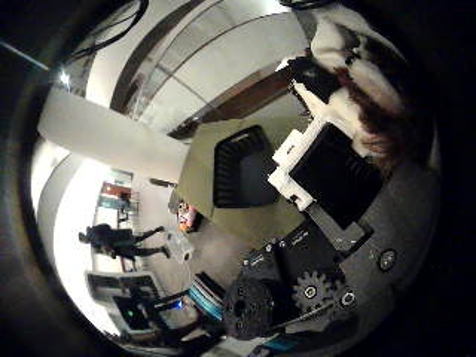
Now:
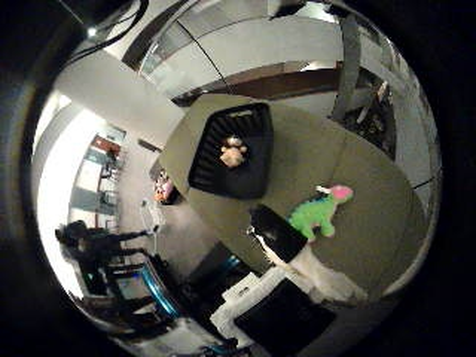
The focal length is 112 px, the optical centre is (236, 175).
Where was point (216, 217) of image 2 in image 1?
[244, 228]
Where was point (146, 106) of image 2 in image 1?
[152, 148]
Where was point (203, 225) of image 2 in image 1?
[231, 242]
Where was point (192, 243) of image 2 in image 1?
[225, 261]
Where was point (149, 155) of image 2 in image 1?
[162, 191]
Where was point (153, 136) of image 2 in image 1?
[164, 172]
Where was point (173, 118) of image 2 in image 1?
[179, 152]
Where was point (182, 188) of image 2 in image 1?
[206, 212]
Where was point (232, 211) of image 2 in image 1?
[257, 219]
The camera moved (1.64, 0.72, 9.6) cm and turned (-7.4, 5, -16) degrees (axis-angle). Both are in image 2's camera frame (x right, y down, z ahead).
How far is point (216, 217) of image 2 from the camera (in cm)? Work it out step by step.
Match in image 1: (244, 228)
Lens distortion: small
With the camera's turn undone = (244, 228) rotated by (7.4, -5, 16) degrees = (222, 210)
Shift in y = 210 - 217 = -7 px, too small to triangulate
Estimated depth: about 51.1 cm
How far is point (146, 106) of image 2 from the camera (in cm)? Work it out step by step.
Match in image 1: (152, 148)
Lens distortion: too large to triangulate
Estimated depth: about 77.7 cm
